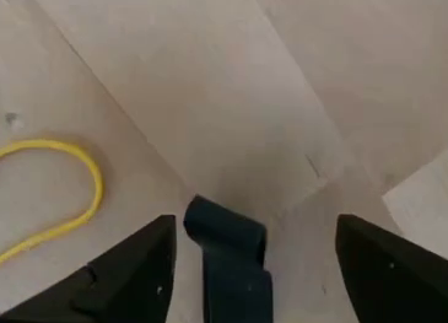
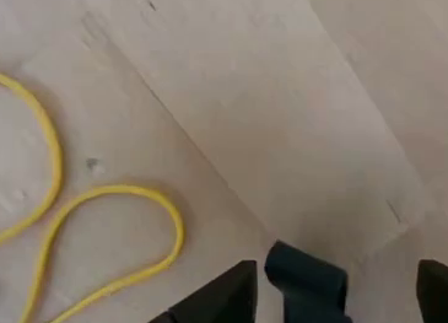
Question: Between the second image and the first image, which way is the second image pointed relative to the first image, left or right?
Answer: left

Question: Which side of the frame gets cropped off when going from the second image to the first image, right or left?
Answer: left

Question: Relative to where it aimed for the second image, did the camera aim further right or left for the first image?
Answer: right

